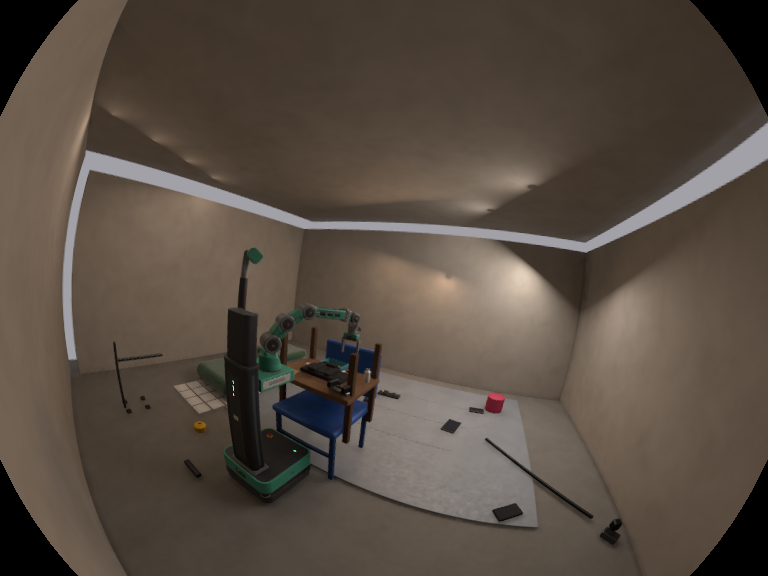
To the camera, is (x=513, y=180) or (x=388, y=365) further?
(x=388, y=365)

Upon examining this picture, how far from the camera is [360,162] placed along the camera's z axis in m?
2.26

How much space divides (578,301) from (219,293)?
18.361 feet

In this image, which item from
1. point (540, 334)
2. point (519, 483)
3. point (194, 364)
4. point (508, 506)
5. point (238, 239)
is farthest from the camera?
point (238, 239)

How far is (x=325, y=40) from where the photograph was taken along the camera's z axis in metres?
0.77

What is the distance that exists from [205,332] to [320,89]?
3663 millimetres

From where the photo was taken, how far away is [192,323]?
2987mm

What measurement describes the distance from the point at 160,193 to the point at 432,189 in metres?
3.51

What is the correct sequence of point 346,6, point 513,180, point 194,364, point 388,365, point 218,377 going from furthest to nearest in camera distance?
point 388,365 > point 194,364 > point 218,377 > point 513,180 > point 346,6

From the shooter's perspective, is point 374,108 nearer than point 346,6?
No

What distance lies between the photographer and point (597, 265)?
2592 mm

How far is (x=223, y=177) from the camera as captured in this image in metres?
2.72

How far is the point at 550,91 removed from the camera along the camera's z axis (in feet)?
2.75

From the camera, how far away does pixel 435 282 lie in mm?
4011

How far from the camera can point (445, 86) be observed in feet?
3.47

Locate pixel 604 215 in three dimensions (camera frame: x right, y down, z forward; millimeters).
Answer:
(2587, -851, 2091)

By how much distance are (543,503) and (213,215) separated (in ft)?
16.67

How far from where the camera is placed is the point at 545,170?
168.4cm

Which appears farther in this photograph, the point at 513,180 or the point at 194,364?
the point at 194,364

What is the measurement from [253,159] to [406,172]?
164.4cm

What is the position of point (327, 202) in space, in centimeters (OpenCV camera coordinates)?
(-90.0, -136.2, 381.4)

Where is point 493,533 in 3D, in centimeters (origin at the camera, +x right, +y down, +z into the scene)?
(72.0, 161.5, 98.9)

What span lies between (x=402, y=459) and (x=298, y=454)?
3.020ft
